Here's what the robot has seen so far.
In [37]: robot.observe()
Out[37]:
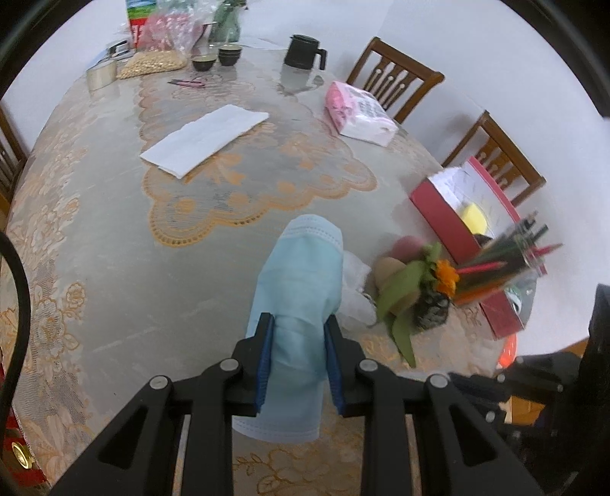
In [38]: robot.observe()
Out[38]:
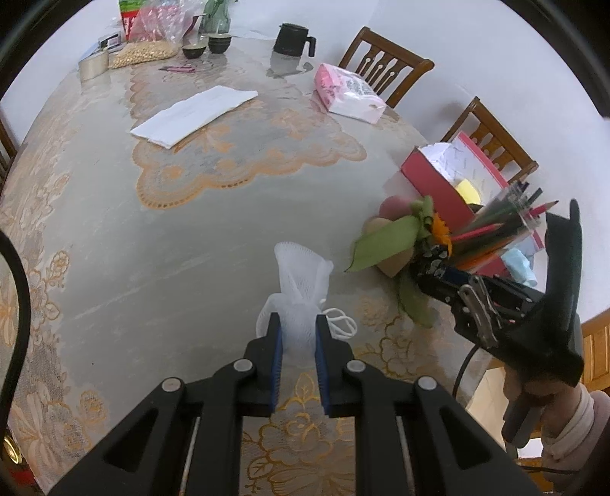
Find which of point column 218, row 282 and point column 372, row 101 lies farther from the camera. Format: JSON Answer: {"answer": "point column 372, row 101"}
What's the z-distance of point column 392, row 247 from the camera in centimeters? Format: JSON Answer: {"answer_cm": 17.3}
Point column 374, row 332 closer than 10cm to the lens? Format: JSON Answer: {"answer": false}
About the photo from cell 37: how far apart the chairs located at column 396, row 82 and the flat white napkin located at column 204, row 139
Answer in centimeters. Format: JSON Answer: {"answer_cm": 99.1}
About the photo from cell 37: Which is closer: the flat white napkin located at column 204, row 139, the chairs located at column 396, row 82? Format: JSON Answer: {"answer": "flat white napkin"}
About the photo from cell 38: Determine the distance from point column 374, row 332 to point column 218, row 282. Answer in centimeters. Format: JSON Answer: {"answer_cm": 13.3}
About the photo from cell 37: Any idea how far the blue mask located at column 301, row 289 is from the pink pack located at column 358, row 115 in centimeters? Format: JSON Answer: {"answer_cm": 34.3}
